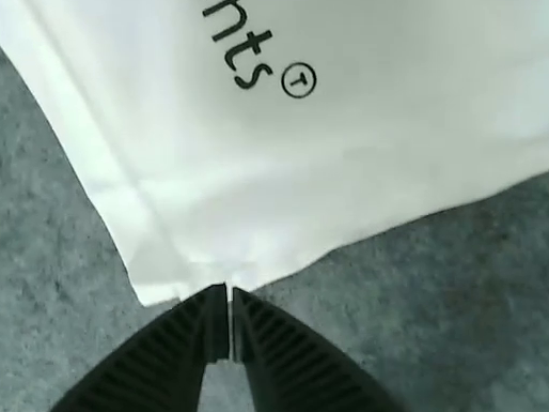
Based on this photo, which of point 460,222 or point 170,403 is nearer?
point 170,403

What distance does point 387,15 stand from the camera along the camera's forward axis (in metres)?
0.16

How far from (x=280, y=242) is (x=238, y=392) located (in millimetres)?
77

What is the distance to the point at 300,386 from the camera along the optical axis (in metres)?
0.09

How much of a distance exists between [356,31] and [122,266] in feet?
0.41

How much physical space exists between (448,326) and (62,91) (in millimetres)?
175

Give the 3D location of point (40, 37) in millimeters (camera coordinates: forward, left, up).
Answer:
(159, 78, 56)

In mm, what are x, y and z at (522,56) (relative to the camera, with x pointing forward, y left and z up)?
(161, -80, 48)

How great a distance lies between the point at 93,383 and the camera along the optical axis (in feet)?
0.30

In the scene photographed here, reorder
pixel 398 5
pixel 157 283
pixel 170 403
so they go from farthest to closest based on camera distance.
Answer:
pixel 157 283, pixel 398 5, pixel 170 403

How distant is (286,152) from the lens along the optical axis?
0.17 metres

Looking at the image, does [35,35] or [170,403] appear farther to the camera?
[35,35]

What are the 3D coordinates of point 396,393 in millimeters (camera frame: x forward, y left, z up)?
(212, -53, -82)

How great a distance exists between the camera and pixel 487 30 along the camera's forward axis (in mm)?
159

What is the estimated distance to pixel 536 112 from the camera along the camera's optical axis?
0.17m

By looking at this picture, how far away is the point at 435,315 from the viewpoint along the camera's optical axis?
0.660 feet

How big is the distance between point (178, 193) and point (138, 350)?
81 mm

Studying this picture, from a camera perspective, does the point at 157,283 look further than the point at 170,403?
Yes

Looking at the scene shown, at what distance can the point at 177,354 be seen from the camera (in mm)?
103

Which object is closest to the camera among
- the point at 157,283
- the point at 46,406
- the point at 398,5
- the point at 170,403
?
the point at 170,403

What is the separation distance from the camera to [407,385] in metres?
0.21

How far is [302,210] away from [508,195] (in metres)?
0.08

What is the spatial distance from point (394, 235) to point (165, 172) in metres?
0.09
